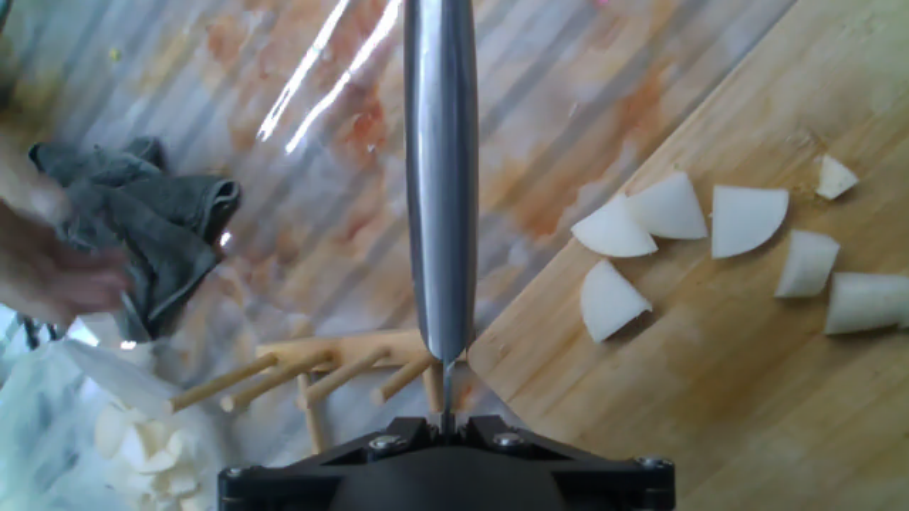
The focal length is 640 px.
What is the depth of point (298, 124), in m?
0.429
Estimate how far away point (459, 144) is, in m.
0.143
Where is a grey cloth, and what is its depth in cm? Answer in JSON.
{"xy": [149, 213], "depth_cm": 44.8}
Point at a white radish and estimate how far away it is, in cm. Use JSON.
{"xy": [813, 247], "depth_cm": 29.0}
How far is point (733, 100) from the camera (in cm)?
31.8
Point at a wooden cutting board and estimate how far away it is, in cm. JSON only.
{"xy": [725, 389], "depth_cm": 33.7}
